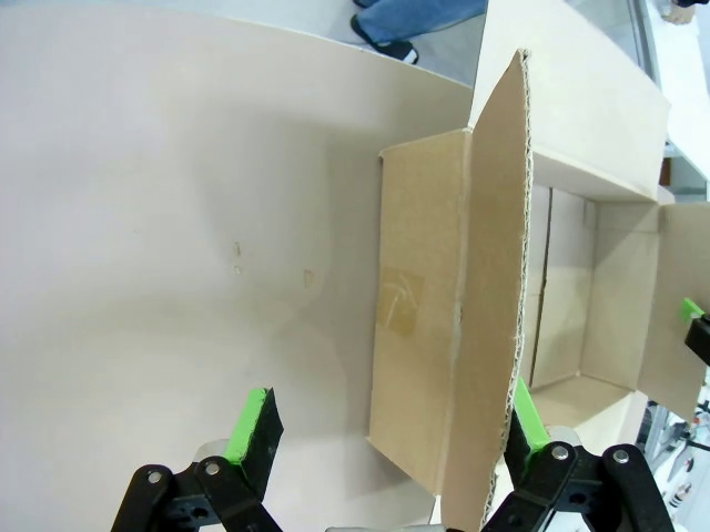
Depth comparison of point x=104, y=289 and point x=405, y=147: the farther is point x=405, y=147.
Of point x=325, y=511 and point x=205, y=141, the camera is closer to point x=205, y=141.
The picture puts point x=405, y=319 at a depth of 28.4 centimeters.
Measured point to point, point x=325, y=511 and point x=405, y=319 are 20.4 centimeters apart.
